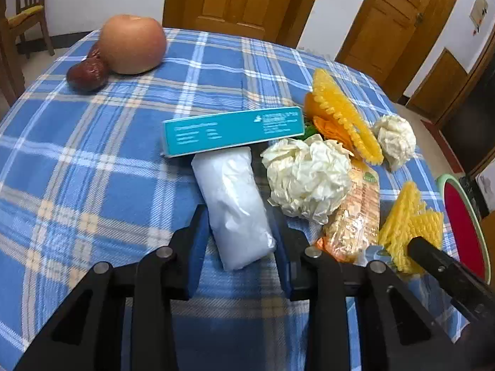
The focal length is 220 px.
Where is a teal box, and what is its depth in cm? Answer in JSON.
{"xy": [190, 135], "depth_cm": 11.0}
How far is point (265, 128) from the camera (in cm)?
12.6
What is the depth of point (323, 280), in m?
0.062
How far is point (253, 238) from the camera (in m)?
0.103
